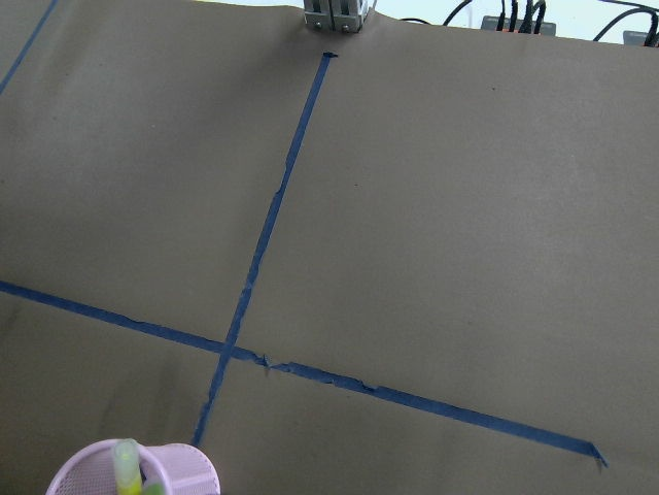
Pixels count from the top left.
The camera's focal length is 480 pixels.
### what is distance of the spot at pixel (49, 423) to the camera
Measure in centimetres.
About 43 centimetres.

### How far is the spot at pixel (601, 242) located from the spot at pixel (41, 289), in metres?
The distance is about 0.54 metres.

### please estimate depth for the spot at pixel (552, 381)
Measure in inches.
Roughly 15 inches.

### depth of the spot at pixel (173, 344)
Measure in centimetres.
Depth: 44 centimetres.

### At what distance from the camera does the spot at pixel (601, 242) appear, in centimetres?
Estimated at 42 centimetres.

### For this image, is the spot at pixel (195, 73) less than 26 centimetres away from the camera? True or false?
false

